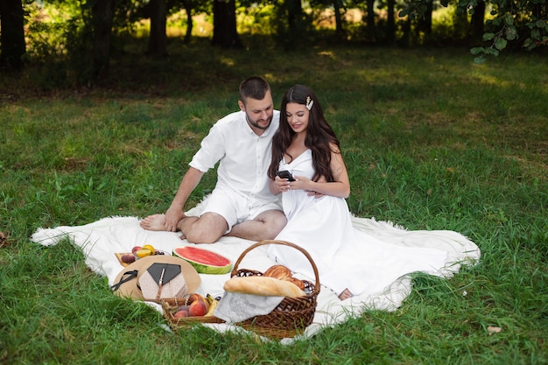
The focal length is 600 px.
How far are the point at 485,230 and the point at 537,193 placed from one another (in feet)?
3.62

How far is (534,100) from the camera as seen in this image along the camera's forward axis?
31.5ft

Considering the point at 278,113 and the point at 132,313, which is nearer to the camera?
the point at 132,313

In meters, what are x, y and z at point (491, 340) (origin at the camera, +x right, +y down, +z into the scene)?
(1.27, 0.92, 3.51)

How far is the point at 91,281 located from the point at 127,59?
11020 millimetres

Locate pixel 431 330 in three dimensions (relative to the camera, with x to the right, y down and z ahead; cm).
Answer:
(96, 90, 367)

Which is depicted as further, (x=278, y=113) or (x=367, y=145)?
(x=367, y=145)

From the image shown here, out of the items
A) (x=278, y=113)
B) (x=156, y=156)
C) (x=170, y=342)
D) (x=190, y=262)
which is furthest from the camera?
(x=156, y=156)

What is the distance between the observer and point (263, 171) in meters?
5.43

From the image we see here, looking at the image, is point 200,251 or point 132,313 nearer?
point 132,313

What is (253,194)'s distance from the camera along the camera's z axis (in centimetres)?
544

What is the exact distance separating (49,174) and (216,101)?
399 centimetres

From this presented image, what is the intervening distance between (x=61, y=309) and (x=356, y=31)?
56.6ft

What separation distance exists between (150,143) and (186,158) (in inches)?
35.8

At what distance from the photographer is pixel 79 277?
434 centimetres

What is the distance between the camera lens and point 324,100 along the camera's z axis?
10156 mm

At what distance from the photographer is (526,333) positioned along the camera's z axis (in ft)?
11.7

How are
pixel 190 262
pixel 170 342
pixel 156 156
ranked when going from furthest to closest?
1. pixel 156 156
2. pixel 190 262
3. pixel 170 342

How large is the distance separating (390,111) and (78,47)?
5.85 metres

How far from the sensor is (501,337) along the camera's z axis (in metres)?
3.54

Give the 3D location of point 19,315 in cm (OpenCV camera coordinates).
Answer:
(-157, 82, 373)

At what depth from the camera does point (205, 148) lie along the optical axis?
5.33 meters

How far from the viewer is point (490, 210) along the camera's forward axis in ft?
18.1
